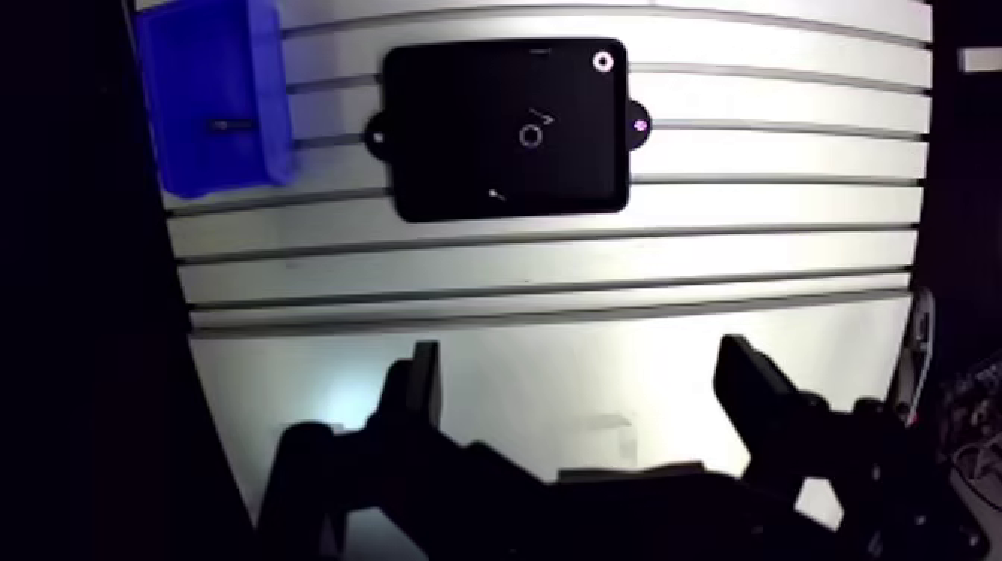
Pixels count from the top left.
depth reading for the blue bin (millimeters): 441
camera depth of the black tray (millimeters): 473
true length of the black tray (millimeters): 249
